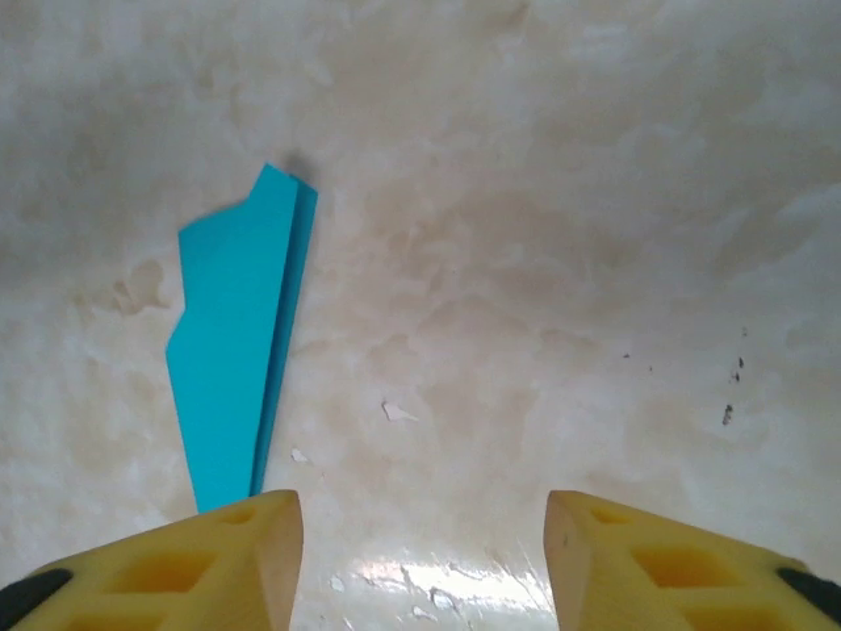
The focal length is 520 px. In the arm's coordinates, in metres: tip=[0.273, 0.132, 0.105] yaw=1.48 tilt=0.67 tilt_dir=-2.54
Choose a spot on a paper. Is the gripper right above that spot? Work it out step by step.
Paper: pixel (243, 253)
Where the gripper would land: (545, 434)
Gap right in the image ≈ -0.122 m
Gap up in the image ≈ 0.069 m
Image right, in the arm's axes = (cos(yaw), sin(yaw)) = (cos(1.48), sin(1.48)) = (0.091, 0.996)
Image up, in the arm's axes = (-sin(yaw), cos(yaw)) = (-0.996, 0.091)
Move = gap right · image right + gap up · image up = -0.122 · (0.091, 0.996) + 0.069 · (-0.996, 0.091) = (-0.080, -0.115) m
Target = tip + move = (0.273, 0.132) + (-0.080, -0.115) = (0.193, 0.017) m
Length of the move = √((-0.080)² + (-0.115)²) = 0.140 m
Lined up (within 0.02 m)? 0.140 ≥ 0.02, so no
